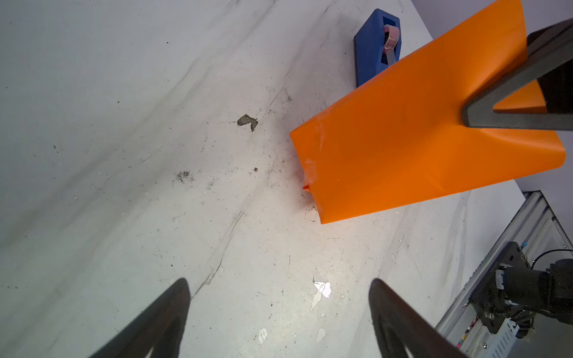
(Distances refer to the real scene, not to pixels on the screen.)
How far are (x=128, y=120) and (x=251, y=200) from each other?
18.9cm

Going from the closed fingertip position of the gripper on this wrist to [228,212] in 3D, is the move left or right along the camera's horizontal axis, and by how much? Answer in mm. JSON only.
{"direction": "left", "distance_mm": 72}

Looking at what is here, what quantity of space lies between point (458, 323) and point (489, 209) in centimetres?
25.4

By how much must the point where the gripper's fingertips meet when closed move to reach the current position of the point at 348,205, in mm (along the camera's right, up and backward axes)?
(81, 19, -148)

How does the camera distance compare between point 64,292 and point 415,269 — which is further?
point 415,269

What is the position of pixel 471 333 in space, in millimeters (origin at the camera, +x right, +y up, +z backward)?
(345, -266, -365)

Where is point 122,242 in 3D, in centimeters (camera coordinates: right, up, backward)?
(-18.4, -7.2, -23.5)

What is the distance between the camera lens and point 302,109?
35.6 centimetres

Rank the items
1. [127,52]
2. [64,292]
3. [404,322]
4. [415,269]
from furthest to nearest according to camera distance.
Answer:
[415,269], [127,52], [64,292], [404,322]

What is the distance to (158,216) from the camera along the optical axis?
0.825ft

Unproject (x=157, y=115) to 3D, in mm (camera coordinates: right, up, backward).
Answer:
(-170, 78, -277)

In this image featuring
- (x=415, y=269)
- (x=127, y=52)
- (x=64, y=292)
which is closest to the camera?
(x=64, y=292)

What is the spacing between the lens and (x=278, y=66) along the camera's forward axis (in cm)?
36.0

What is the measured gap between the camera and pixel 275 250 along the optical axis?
0.942ft

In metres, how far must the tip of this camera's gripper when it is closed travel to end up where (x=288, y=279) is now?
0.208

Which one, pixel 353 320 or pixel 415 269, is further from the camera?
pixel 415 269

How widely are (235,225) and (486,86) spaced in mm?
275

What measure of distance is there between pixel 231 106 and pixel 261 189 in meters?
0.130

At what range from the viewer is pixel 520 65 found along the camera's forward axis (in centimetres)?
12.8

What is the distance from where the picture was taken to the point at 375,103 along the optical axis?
184 mm

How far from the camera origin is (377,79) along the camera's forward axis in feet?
0.584

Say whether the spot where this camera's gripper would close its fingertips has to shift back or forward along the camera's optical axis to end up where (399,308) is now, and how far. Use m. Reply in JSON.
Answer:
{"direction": "back", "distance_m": 0.020}

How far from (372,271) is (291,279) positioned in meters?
0.140

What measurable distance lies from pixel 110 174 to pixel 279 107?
24.9 cm

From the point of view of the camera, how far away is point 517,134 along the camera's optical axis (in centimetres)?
14.7

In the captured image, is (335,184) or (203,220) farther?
(203,220)

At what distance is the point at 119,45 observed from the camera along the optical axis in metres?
0.281
